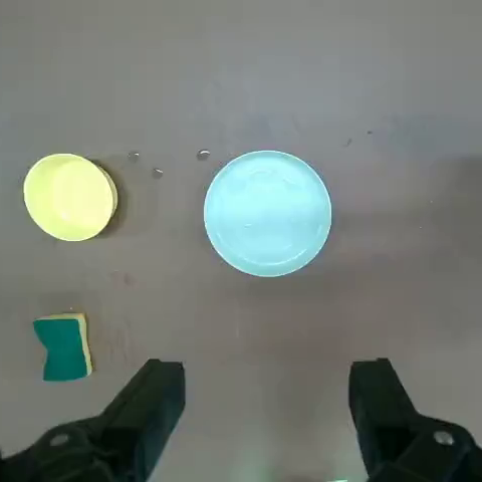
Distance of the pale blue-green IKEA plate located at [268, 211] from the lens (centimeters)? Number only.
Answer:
57.5
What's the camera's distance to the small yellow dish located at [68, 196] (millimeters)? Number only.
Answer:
556
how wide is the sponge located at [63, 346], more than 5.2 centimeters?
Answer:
yes
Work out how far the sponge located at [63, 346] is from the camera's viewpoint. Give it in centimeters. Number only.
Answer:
59.8
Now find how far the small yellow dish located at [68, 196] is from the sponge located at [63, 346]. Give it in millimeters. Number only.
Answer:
235
